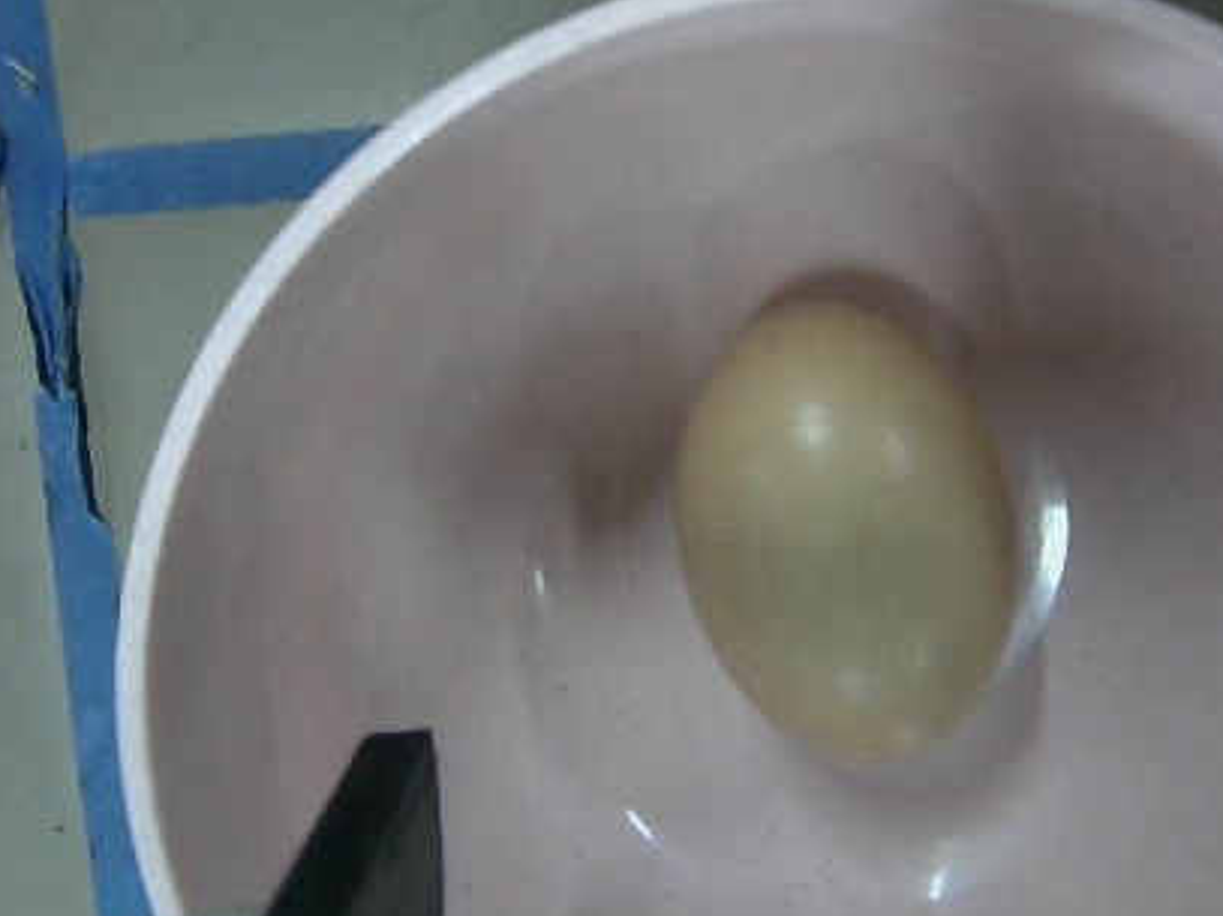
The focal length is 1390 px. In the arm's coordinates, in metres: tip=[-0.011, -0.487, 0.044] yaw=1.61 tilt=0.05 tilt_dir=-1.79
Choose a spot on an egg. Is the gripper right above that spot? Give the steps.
Egg: pixel (845, 521)
Where the gripper would land: (849, 725)
Offset right in the picture ≈ 0.000 m
Offset up in the picture ≈ 0.025 m
Picture right, in the arm's axes = (cos(yaw), sin(yaw)) = (cos(1.61), sin(1.61)) = (-0.039, 0.999)
Picture up, in the arm's axes = (-sin(yaw), cos(yaw)) = (-0.999, -0.039)
Move = offset right × picture right + offset up × picture up = 0.000 × (-0.039, 0.999) + 0.025 × (-0.999, -0.039) = (-0.025, -0.001) m
New position = tip + move = (-0.011, -0.487) + (-0.025, -0.001) = (-0.036, -0.488) m
Length of the move = √((-0.025)² + (-0.001)²) = 0.025 m
Lined up (within 0.02 m)? 0.025 ≥ 0.02, so no
